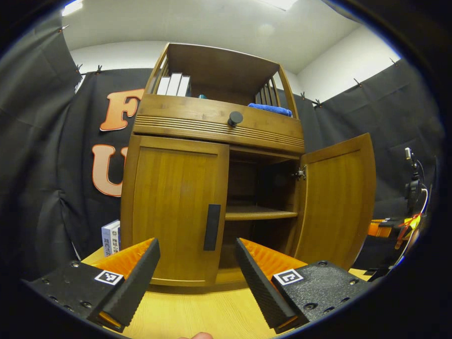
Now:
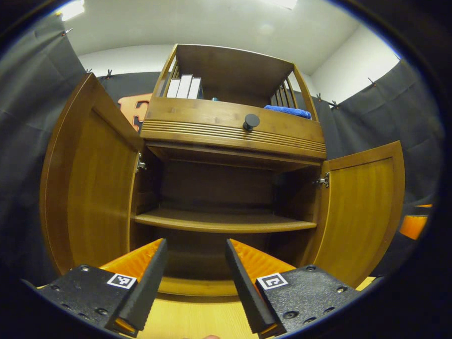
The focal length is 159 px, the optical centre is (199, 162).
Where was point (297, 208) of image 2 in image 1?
[279, 199]
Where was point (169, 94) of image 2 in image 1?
[160, 91]
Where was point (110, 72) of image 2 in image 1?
[100, 68]
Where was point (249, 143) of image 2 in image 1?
[233, 138]
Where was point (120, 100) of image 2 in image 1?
[109, 96]
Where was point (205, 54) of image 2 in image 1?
[195, 53]
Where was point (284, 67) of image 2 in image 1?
[269, 67]
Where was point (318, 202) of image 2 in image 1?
[297, 193]
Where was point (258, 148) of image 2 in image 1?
[241, 142]
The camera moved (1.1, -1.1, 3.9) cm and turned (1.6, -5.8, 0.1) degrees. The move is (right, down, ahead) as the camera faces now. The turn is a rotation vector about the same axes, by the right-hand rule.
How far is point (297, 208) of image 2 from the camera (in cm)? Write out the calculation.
Same point in image 1: (279, 199)
Lens distortion: too large to triangulate
Estimated depth ≈ 47.9 cm
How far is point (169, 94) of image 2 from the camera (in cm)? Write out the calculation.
Same point in image 1: (160, 91)
Lens distortion: too large to triangulate
Estimated depth ≈ 50.6 cm
